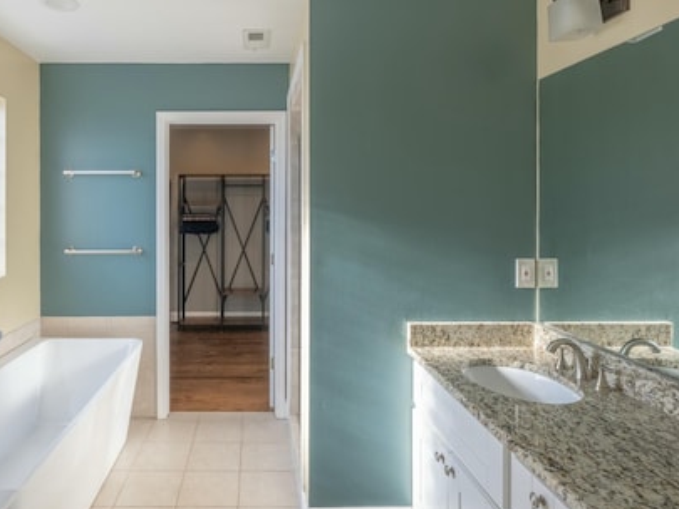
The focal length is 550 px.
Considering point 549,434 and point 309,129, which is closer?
point 549,434

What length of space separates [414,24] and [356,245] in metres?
1.01

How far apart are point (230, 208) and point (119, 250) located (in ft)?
10.2

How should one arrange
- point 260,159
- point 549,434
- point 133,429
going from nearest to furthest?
point 549,434, point 133,429, point 260,159

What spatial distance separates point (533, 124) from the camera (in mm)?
2504

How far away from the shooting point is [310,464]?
2.48 meters

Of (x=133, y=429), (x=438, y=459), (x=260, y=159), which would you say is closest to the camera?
(x=438, y=459)

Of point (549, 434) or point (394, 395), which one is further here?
point (394, 395)

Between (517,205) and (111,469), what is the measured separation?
100 inches

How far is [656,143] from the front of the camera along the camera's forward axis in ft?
5.98

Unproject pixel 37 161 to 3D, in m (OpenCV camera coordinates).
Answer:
(-2.04, -0.63, 3.56)

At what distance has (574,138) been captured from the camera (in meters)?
2.28

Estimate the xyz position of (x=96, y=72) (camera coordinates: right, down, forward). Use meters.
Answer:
(-1.65, -1.24, 3.57)

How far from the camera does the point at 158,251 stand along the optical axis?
3709 millimetres

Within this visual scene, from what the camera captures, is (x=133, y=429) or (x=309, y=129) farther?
(x=133, y=429)

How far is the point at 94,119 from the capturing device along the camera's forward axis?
3594mm

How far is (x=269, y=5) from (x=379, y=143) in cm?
91

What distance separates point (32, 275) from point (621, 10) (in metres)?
3.57

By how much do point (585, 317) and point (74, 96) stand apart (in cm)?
333

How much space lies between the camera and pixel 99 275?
3.70 metres

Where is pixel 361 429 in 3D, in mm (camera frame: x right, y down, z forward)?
(90, 767, 2491)

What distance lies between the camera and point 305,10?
247cm

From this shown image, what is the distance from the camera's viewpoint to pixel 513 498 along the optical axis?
1580 mm
